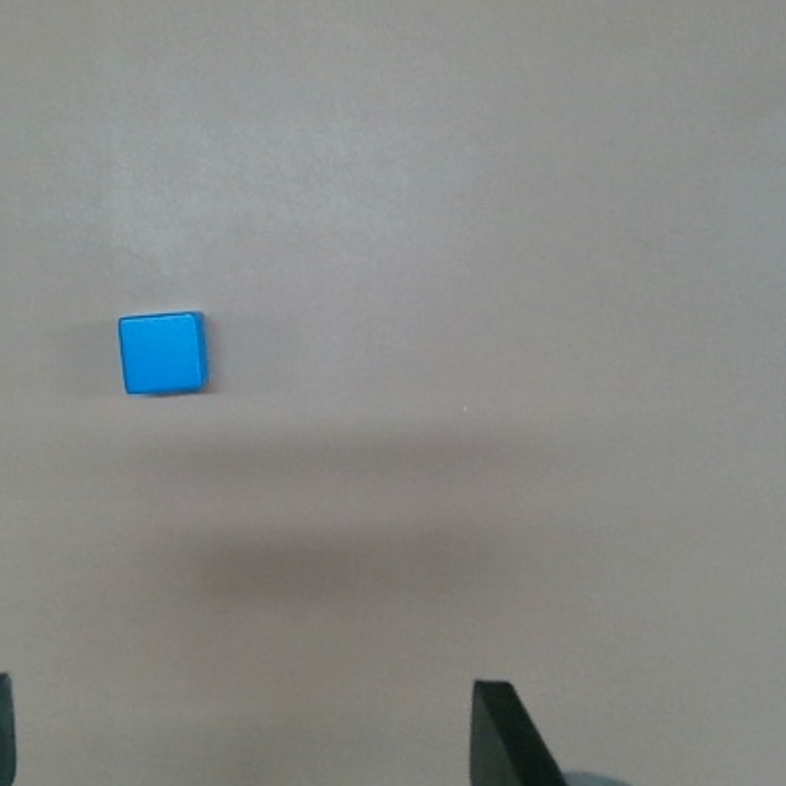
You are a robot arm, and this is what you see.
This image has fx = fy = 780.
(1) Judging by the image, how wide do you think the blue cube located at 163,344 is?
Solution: ~5.6 centimeters
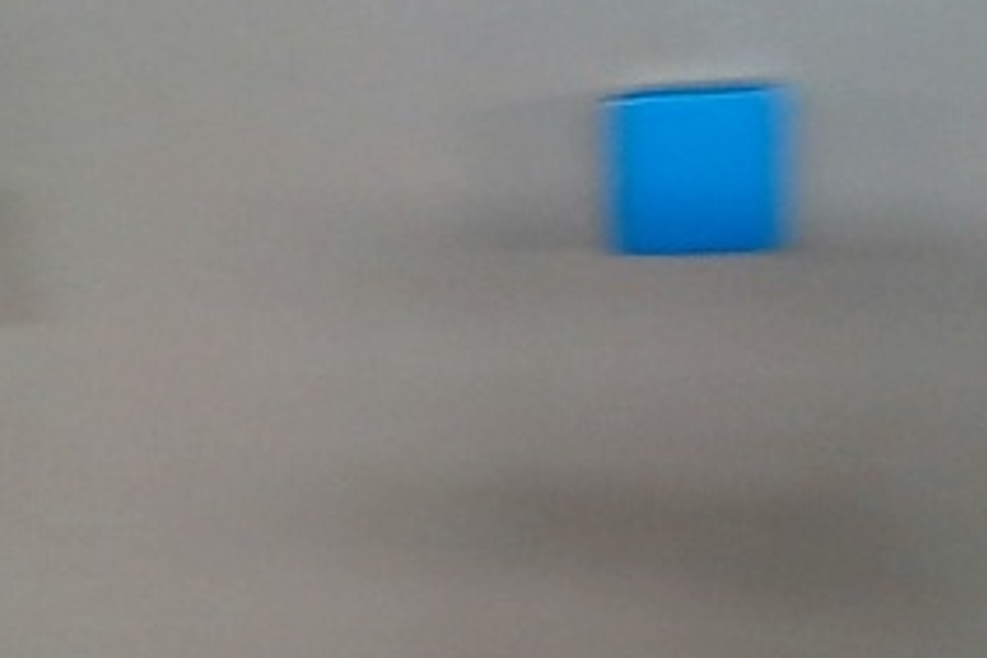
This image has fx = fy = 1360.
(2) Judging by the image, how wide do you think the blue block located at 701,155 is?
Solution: ~5.3 centimeters
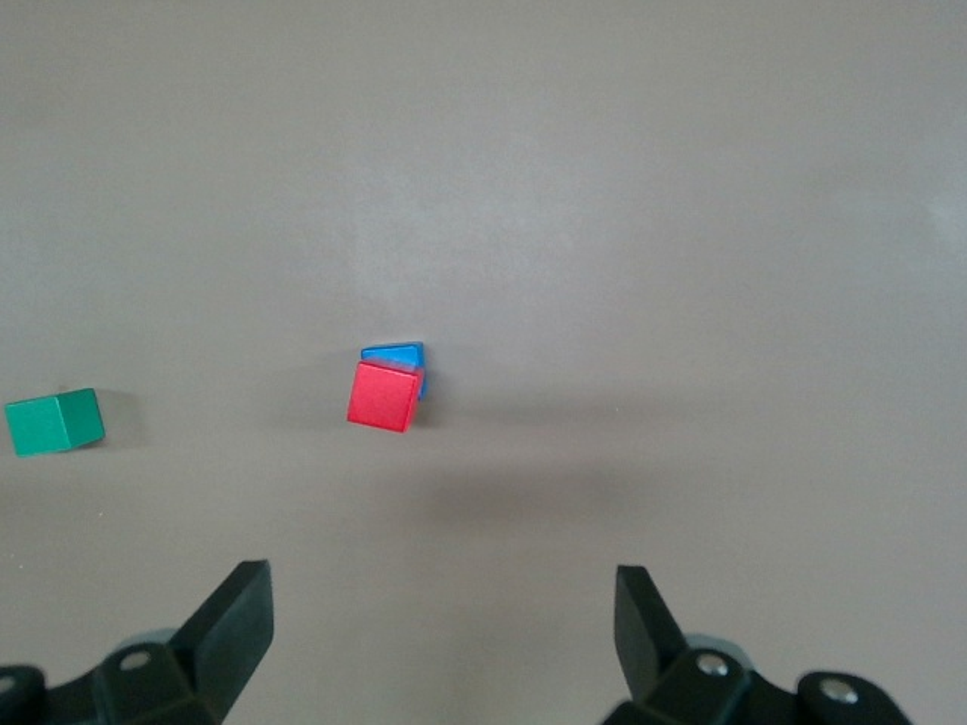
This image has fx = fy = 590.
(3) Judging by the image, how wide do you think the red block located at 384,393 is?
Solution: ~5.2 centimeters
